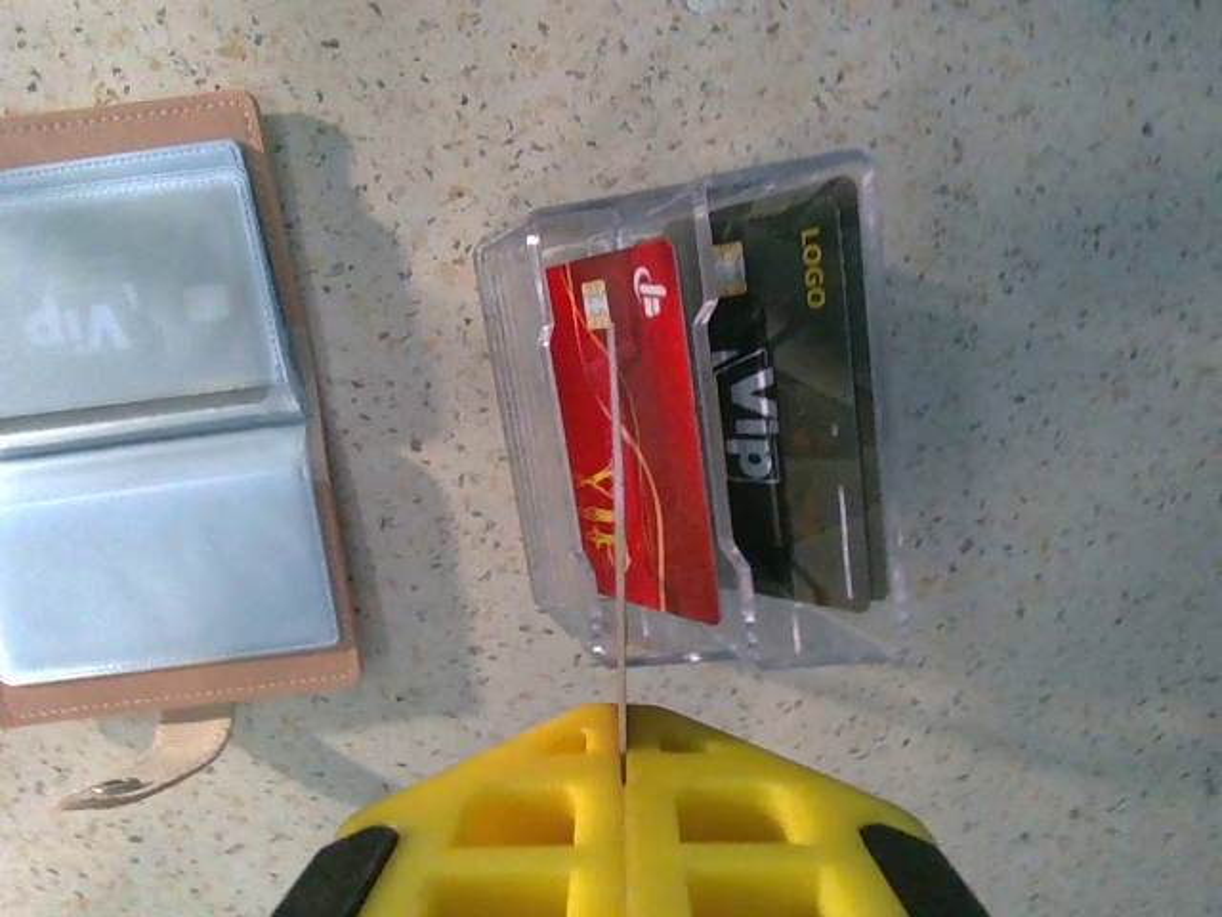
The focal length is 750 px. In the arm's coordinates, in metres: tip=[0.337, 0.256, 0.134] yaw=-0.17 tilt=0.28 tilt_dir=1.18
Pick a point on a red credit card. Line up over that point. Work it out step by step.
Red credit card: at (625, 287)
Spot straight below the gripper: (597, 531)
Offset right in the image ≈ 0.006 m
Offset up in the image ≈ 0.060 m
Image right, in the arm's axes = (cos(yaw), sin(yaw)) = (cos(-0.17), sin(-0.17)) = (0.986, -0.169)
Image up, in the arm's axes = (-sin(yaw), cos(yaw)) = (0.169, 0.986)
Move = offset right · image right + offset up · image up = 0.006 · (0.986, -0.169) + 0.060 · (0.169, 0.986) = (0.016, 0.058) m
Target = tip + move = (0.337, 0.256) + (0.016, 0.058) = (0.353, 0.314) m
Length of the move = √(0.016² + 0.058²) = 0.060 m
Lined up already (within 0.02 m)? 0.060 ≥ 0.02, so no
